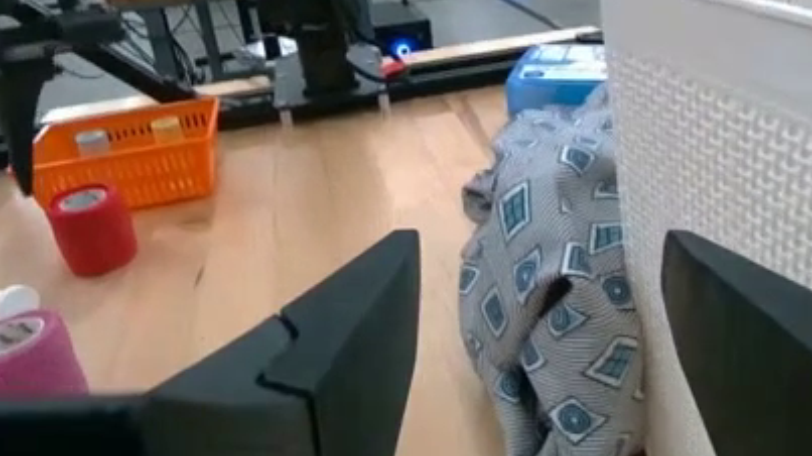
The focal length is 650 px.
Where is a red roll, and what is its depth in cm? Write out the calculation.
Pixel: (89, 226)
Edge pixels: (77, 190), (110, 270)
Size in the image = √((110 − 77)² + (270 − 190)²) = 87 px
Real size ≈ 6.2 cm
Depth = focal length × real size / size in the image = 650 × 6.2 / 87 = 46.3 cm
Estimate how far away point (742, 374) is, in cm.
8.1
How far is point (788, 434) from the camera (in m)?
0.071
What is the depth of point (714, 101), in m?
0.168
